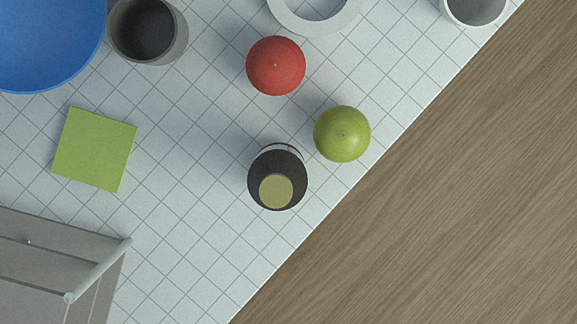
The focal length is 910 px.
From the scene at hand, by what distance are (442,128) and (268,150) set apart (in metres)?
1.112

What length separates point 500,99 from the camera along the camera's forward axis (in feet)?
6.431

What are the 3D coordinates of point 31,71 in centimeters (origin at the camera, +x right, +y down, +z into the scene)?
(-28.4, -10.1, 100.7)

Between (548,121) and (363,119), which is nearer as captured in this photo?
(363,119)

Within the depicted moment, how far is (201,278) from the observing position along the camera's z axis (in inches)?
41.09

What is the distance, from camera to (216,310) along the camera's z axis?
1047 mm

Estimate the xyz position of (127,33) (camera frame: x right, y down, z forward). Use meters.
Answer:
(-0.180, -0.144, 1.017)

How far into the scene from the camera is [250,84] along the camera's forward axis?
1026 mm

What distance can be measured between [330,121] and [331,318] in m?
1.097

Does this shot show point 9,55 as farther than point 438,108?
No

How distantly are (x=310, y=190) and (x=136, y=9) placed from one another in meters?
0.280

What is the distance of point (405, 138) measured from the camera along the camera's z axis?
1968 millimetres

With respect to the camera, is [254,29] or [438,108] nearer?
[254,29]

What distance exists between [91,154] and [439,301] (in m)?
1.161

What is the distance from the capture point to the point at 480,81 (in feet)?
6.421

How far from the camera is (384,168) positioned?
1973mm

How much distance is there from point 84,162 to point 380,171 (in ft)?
3.414

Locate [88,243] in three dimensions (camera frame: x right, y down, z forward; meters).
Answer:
(-0.226, 0.093, 1.030)

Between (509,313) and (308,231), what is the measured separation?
1094 mm

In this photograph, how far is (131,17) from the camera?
1.014m

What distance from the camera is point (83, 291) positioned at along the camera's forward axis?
0.790 m
